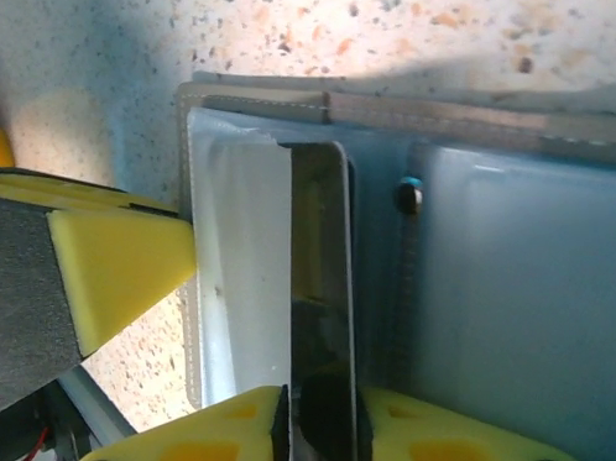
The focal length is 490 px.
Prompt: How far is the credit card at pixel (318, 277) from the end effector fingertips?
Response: Approximately 2.8 cm.

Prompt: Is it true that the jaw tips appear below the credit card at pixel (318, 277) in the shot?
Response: Yes.

